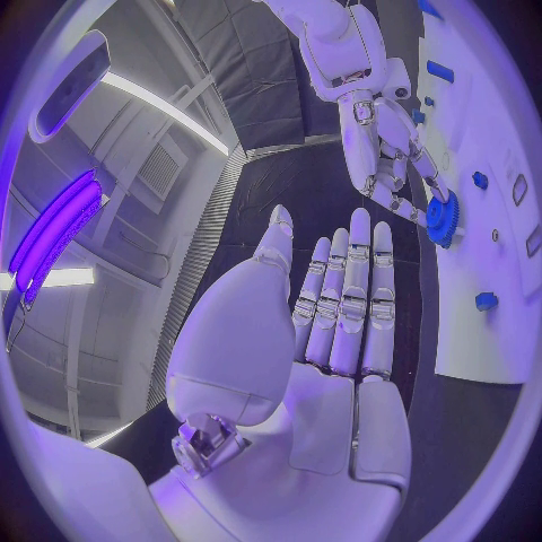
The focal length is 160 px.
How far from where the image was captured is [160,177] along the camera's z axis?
64.69 inches

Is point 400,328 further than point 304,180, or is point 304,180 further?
point 304,180

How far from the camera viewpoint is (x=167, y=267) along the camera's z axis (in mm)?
1501

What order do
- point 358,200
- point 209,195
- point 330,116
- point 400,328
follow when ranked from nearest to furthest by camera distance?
1. point 400,328
2. point 358,200
3. point 330,116
4. point 209,195

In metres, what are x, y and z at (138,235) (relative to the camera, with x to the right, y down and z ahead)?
(-1.714, -0.385, 1.485)

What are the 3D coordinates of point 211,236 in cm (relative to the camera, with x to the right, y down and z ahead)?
(-55.6, -26.6, 130.7)

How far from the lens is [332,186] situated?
885 mm

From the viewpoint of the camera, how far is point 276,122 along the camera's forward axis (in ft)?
3.51

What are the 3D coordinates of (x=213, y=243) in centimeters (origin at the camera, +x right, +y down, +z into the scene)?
(-51.0, -20.7, 125.5)

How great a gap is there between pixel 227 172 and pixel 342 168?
130.4cm

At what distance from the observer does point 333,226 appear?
0.79 m

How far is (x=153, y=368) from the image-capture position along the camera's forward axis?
1089mm

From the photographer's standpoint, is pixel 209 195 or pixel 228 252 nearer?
pixel 228 252

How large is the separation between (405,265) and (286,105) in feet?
4.00

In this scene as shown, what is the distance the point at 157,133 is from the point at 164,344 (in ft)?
6.60

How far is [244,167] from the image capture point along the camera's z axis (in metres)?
1.45

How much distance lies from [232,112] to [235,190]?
602 millimetres

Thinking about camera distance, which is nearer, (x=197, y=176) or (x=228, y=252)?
(x=228, y=252)

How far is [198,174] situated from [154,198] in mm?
705

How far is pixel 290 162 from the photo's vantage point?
1.15 m

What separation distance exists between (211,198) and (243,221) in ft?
2.35

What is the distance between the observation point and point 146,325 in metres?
1.27

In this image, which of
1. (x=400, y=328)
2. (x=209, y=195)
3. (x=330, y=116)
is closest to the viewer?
(x=400, y=328)
